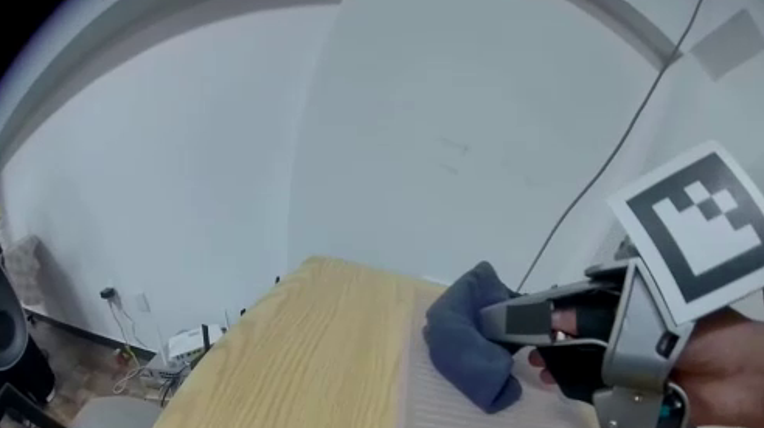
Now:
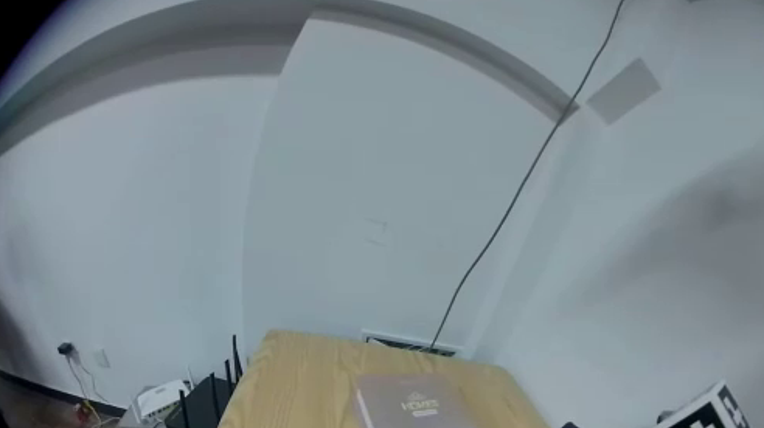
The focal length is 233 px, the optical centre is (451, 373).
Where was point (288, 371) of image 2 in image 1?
[326, 296]
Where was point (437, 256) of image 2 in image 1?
[523, 193]
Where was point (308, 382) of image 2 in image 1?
[351, 310]
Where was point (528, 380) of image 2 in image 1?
hidden
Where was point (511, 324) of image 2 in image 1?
hidden
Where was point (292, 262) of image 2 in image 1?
[349, 187]
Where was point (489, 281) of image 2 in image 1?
[582, 233]
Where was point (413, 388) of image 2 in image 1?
hidden
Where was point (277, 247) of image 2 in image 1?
[332, 169]
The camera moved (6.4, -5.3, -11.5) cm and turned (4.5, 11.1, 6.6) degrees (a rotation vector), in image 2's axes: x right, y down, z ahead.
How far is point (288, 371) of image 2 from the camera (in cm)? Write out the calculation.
Same point in image 1: (326, 296)
Lens distortion: too large to triangulate
Estimated depth ≈ 35.1 cm
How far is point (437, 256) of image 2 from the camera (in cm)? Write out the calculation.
Same point in image 1: (523, 193)
Lens distortion: too large to triangulate
Estimated depth ≈ 57.6 cm
